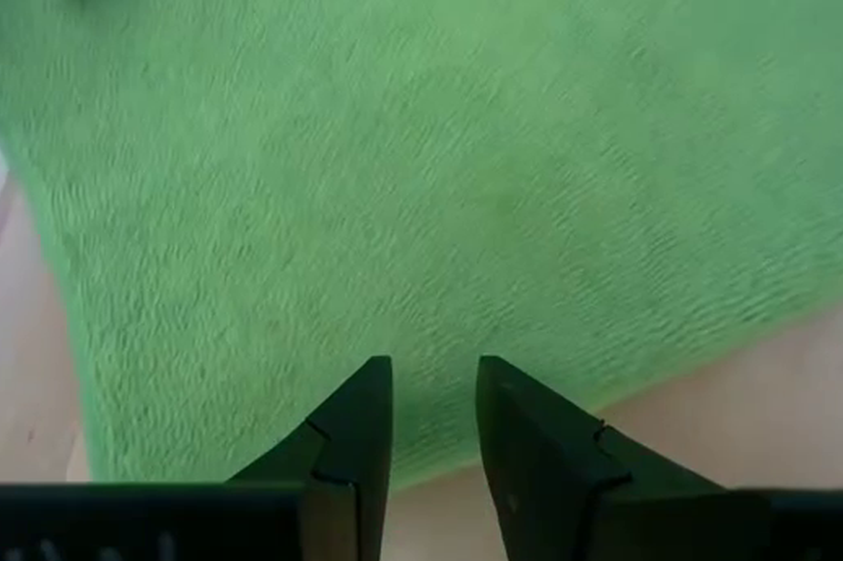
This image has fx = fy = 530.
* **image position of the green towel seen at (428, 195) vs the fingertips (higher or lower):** higher
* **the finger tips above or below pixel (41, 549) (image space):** above
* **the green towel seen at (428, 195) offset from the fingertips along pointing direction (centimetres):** 3
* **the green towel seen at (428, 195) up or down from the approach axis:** up
